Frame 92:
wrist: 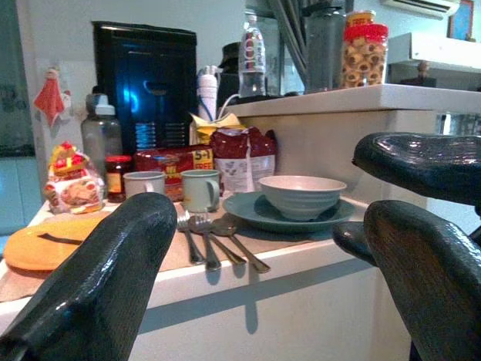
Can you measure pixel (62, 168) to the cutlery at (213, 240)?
37.8 centimetres
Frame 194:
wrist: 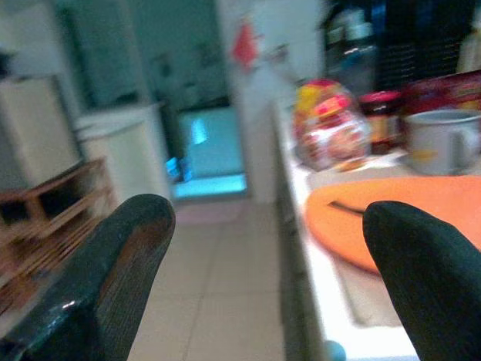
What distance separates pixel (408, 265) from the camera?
7.8 centimetres
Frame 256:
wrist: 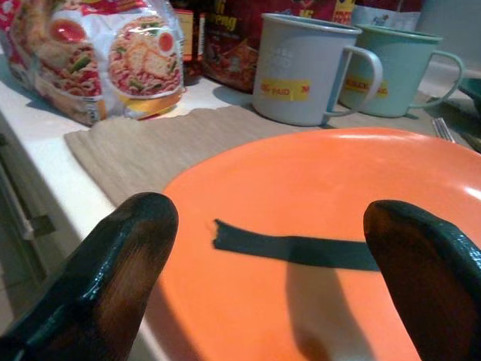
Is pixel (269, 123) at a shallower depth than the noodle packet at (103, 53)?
no
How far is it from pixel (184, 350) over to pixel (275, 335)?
2.9 centimetres
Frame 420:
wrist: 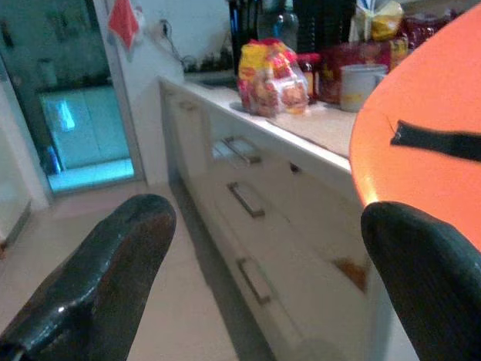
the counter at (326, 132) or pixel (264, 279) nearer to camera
the counter at (326, 132)
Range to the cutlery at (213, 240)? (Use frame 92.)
48.8 centimetres
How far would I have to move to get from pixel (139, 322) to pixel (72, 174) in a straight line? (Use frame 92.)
66.5 centimetres
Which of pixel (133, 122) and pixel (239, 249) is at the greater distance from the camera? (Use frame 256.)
pixel (133, 122)
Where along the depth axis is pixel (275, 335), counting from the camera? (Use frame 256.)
10.1 centimetres
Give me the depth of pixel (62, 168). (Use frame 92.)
64.3 centimetres
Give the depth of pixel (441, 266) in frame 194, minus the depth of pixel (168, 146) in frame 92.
-87.6 centimetres
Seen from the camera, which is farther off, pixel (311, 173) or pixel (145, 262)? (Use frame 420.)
pixel (311, 173)
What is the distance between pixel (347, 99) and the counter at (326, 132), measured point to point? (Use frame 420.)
16.3 centimetres
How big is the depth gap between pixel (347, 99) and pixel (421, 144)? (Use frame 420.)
43.4 centimetres
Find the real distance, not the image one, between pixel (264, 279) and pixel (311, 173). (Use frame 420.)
50.3 centimetres
